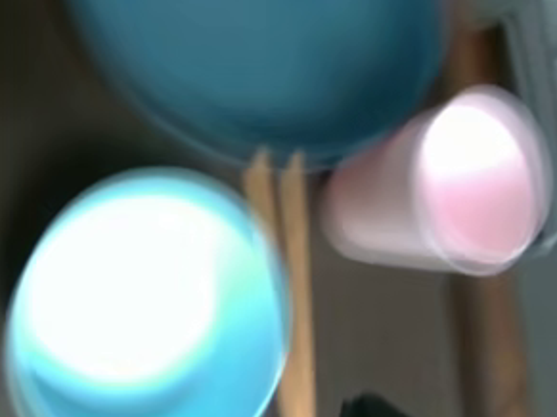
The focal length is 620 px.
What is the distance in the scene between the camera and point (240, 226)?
0.27 meters

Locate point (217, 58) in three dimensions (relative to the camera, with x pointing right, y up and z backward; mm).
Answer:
(-33, 79, -325)

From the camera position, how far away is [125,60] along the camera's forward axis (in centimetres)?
28.4

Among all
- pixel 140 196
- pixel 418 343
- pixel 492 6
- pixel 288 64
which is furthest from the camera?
pixel 492 6

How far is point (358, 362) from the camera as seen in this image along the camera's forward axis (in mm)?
360

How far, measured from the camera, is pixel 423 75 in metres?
0.33

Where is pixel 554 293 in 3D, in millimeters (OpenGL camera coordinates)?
(161, -51, -407)

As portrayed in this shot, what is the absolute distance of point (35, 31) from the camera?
0.28 m

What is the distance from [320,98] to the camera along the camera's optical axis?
33.9cm

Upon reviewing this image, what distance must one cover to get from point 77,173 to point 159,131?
49mm

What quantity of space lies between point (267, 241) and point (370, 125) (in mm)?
79

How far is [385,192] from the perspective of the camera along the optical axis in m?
0.30

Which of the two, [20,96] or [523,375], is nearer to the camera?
[20,96]

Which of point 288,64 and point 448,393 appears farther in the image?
point 448,393

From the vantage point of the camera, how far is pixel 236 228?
273mm

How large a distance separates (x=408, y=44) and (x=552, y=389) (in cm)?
23.0

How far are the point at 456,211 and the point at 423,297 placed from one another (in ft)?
0.36

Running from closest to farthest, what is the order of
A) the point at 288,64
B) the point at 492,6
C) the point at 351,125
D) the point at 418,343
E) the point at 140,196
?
1. the point at 140,196
2. the point at 351,125
3. the point at 288,64
4. the point at 418,343
5. the point at 492,6

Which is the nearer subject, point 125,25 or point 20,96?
point 20,96

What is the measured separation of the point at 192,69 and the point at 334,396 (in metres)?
0.19

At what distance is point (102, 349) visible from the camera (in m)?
0.28

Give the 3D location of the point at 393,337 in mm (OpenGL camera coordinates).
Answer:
(63, -74, -375)

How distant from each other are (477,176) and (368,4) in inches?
4.67
